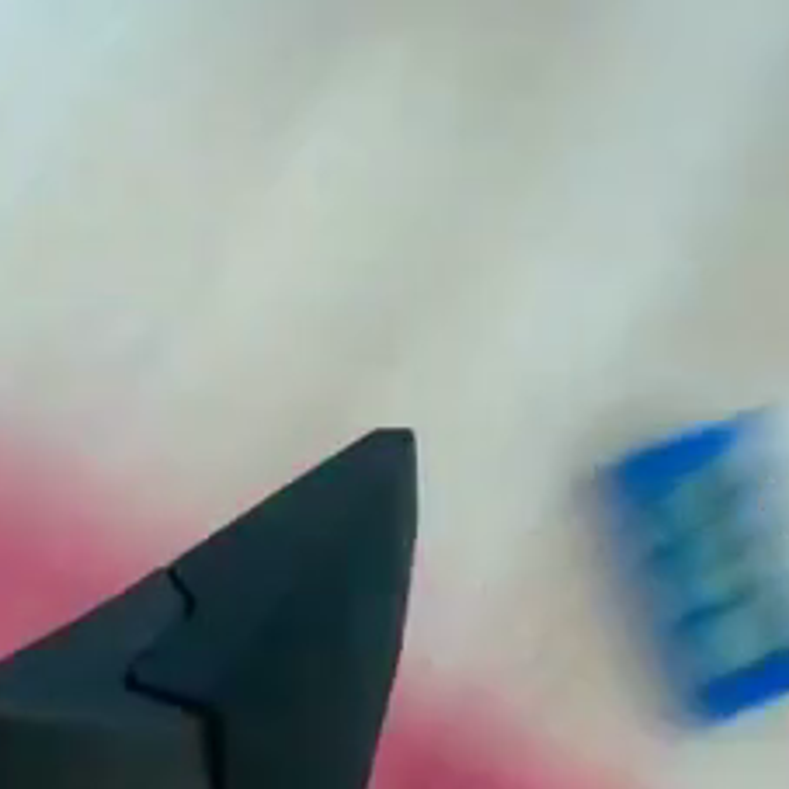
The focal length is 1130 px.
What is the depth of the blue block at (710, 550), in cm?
26.4
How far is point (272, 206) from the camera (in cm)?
26.7
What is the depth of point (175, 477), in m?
0.248
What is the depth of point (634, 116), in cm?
29.2
